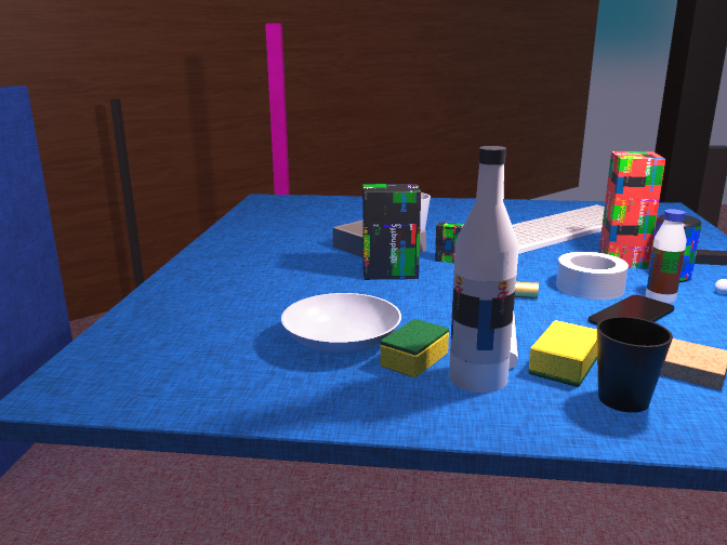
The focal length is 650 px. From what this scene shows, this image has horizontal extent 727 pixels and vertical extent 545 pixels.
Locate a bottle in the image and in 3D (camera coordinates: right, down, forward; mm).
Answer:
(484,284), at (143, 15, 765)

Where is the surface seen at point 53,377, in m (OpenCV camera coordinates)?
(-0.412, 0.140, 0.854)

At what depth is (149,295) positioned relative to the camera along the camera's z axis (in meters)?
1.125

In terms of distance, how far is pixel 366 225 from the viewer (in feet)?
3.791

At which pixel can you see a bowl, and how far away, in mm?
(341, 321), 1002 mm

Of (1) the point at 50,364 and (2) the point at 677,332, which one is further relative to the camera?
(2) the point at 677,332

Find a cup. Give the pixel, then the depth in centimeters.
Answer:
(629,362), 74.1 centimeters

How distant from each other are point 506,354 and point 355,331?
253 mm

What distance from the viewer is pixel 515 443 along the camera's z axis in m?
0.713

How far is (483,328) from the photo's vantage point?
784mm

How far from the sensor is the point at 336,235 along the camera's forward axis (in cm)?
135.9

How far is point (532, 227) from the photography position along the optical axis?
1448mm

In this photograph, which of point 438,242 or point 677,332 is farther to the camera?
point 438,242

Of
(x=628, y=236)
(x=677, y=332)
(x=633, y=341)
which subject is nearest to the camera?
(x=633, y=341)

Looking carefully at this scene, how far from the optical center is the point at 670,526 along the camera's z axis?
1.889 metres

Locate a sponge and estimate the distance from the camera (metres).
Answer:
(564, 354), 0.826 metres

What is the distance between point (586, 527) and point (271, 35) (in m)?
1.919

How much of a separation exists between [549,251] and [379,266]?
392 mm

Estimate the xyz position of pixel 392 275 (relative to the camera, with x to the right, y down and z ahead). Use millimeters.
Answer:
(53, 5, 1190)

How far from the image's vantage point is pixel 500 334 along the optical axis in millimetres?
791

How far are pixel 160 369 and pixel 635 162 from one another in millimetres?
890
